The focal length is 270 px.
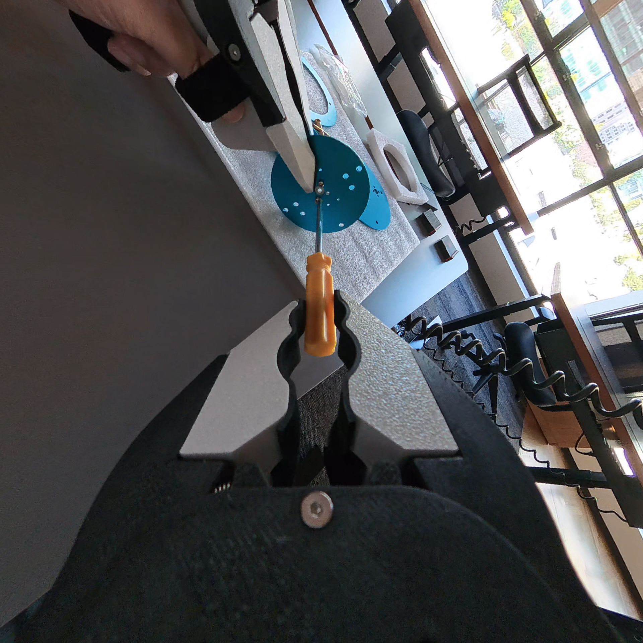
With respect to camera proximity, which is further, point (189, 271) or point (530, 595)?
point (189, 271)

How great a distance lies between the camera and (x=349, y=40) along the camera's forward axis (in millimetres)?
529

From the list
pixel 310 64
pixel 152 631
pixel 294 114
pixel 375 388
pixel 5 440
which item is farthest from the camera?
pixel 310 64

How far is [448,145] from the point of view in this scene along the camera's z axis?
3.870 ft

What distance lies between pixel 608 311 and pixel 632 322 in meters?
1.35

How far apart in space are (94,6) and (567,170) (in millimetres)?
3607

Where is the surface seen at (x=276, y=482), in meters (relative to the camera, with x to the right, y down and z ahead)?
(-0.027, 0.096, 0.161)

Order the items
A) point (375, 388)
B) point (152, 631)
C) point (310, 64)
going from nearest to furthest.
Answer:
point (152, 631) < point (375, 388) < point (310, 64)

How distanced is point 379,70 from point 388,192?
61.25 inches

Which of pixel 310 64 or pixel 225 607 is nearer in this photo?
pixel 225 607

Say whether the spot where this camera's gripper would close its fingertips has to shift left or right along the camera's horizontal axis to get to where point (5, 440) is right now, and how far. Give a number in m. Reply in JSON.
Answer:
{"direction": "left", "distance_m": 0.119}

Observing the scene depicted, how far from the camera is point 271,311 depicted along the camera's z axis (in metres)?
0.20

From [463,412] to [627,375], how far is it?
7.897ft

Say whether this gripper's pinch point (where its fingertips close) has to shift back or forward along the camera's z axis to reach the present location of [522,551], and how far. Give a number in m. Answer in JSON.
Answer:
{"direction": "back", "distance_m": 0.105}

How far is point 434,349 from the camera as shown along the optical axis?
1812 millimetres

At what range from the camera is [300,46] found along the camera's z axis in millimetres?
379

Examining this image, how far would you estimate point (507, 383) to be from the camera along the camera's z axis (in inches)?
100.90

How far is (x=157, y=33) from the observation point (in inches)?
5.04

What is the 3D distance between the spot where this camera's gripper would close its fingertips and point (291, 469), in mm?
109

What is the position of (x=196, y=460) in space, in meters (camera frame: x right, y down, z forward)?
(-0.029, 0.032, 0.062)

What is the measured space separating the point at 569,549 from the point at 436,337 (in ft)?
7.45

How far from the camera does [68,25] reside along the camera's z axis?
169 mm

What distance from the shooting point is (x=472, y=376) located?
2065 millimetres

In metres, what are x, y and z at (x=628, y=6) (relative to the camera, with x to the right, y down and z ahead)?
(2.289, -2.354, 2.014)

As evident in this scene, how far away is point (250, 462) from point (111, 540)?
27 mm

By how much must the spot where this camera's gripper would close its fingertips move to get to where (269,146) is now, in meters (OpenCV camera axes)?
(-0.033, -0.104, 0.027)

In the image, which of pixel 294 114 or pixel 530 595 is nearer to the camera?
pixel 530 595
